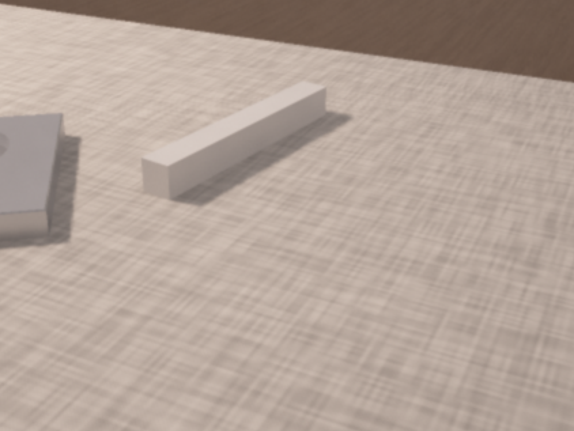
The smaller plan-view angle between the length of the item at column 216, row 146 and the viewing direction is 35 degrees.
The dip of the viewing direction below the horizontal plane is 28 degrees.
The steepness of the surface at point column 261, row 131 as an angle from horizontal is 90 degrees.
